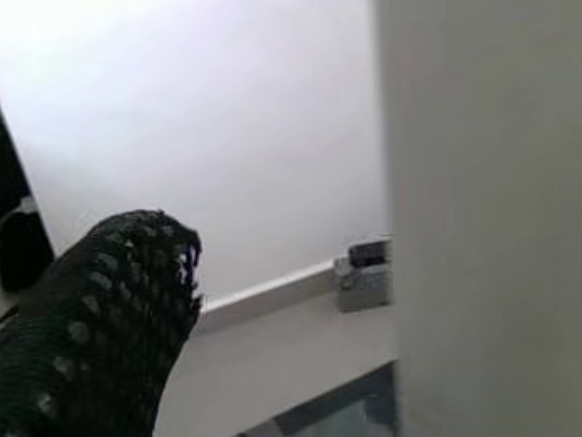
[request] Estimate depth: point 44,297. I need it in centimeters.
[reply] 7.6 centimeters.
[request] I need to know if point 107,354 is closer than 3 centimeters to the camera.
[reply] No.
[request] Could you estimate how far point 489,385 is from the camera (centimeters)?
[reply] 6.6 centimeters.
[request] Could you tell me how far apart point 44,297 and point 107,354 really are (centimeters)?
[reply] 1.0 centimeters.
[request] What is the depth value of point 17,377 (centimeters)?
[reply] 6.4 centimeters.
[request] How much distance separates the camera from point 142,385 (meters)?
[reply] 0.080 meters.
